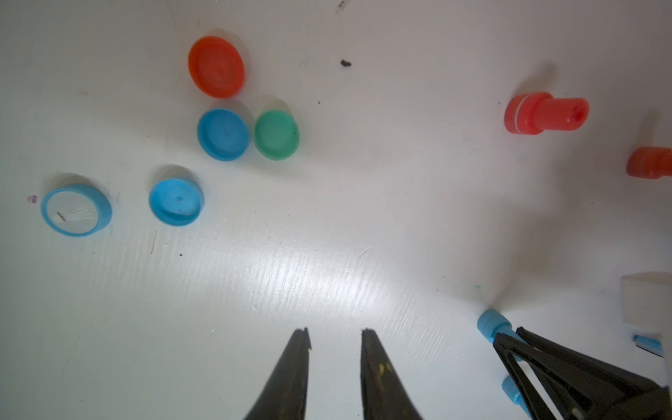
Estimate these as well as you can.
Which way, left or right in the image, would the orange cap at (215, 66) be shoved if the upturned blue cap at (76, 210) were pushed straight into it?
Right
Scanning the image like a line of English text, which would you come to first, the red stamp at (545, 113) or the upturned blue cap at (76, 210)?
The upturned blue cap
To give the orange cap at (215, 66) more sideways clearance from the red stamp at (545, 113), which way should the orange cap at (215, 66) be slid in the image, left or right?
Left
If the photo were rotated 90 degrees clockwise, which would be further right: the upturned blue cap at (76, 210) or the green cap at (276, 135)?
The green cap
